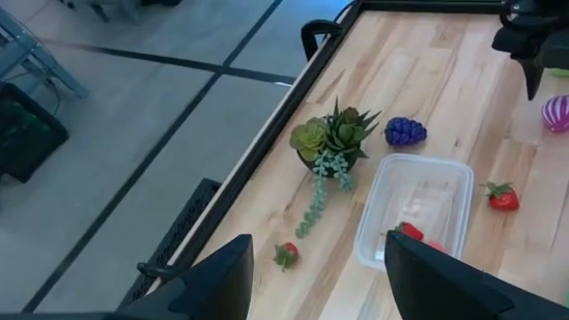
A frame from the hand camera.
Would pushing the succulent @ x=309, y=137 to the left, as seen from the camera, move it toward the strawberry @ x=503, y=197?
No.

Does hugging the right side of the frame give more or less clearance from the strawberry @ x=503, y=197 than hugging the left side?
Less.

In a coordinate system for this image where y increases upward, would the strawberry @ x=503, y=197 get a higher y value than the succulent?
No.

